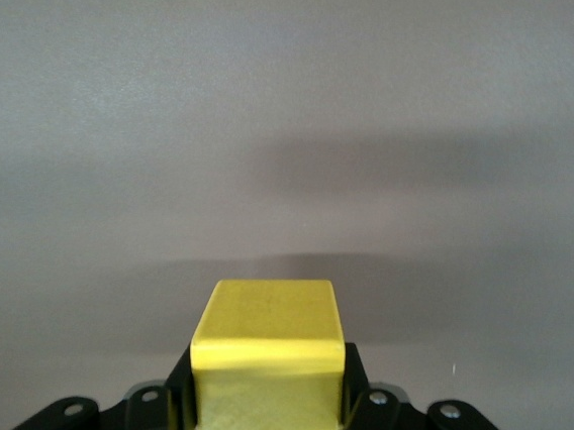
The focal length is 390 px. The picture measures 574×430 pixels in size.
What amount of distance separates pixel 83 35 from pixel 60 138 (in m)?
0.053

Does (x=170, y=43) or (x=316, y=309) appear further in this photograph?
(x=170, y=43)

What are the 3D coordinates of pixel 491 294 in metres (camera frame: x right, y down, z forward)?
(0.117, 0.045, 0.217)

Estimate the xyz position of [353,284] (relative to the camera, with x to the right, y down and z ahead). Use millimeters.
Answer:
(37, 39, 219)

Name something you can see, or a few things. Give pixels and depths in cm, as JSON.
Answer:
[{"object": "yellow block", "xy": [266, 366], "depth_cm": 12.3}]

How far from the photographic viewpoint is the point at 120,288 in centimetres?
22.5

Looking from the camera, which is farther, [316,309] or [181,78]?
[181,78]

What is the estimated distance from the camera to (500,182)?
203mm

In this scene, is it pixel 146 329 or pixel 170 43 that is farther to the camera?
pixel 146 329

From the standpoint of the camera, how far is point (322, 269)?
217 mm

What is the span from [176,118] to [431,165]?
13.4 cm

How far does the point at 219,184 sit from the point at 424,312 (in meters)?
0.136

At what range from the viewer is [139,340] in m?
0.232

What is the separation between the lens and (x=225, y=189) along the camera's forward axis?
0.209 m

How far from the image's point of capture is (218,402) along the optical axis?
0.127 m

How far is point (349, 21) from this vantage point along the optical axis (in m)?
0.188

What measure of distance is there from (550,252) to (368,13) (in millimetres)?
161

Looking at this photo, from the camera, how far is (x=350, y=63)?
0.193 meters
